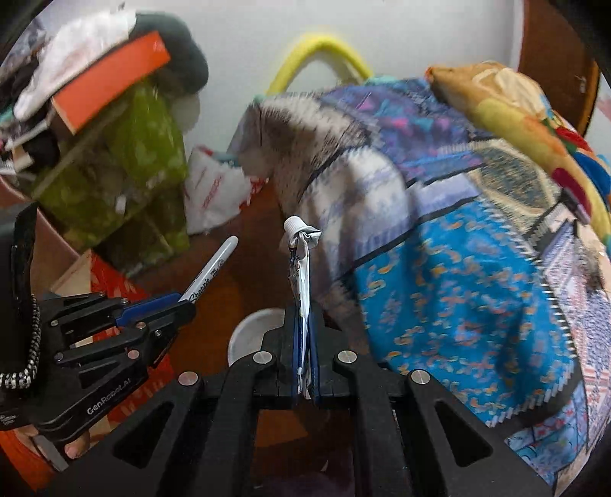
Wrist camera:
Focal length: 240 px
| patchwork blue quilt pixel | (458, 287) |
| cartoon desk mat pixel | cartoon desk mat not found |
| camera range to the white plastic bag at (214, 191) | 76.4 cm |
